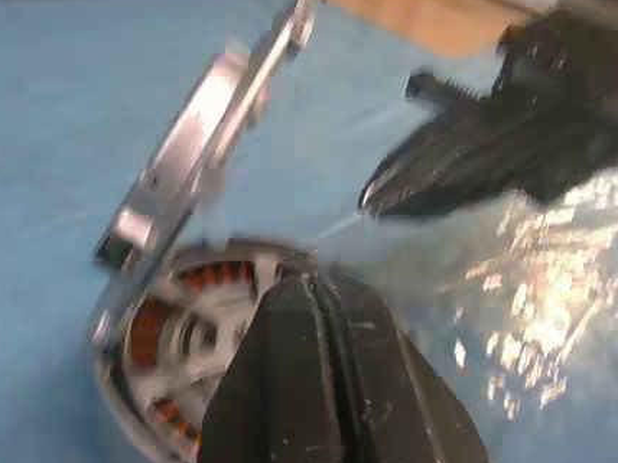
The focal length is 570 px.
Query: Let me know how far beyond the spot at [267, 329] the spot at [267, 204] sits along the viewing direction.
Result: approximately 204 mm
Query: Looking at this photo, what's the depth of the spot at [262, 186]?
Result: approximately 292 mm
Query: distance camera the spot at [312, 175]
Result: approximately 316 mm
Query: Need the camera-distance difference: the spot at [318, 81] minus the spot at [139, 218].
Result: approximately 310 mm
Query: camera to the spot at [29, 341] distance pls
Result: approximately 179 mm
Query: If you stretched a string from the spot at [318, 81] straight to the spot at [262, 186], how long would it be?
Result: approximately 170 mm
